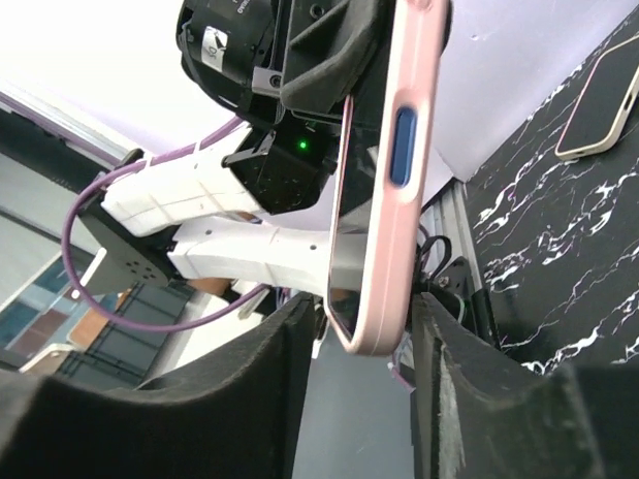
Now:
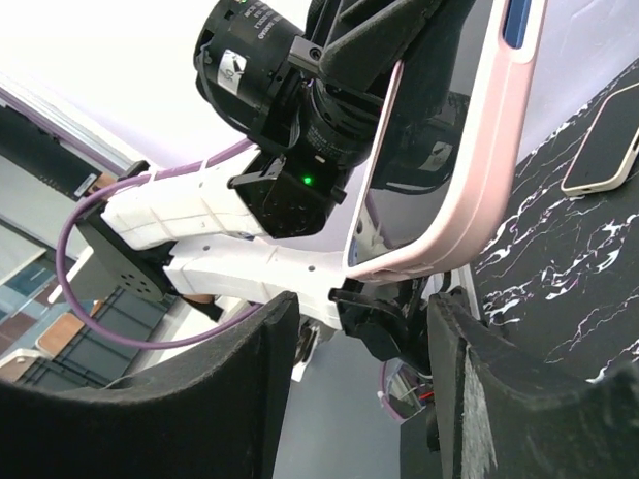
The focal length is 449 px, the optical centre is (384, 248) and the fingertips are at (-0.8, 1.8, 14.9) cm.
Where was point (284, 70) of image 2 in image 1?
[265, 43]
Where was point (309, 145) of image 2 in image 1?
[296, 119]
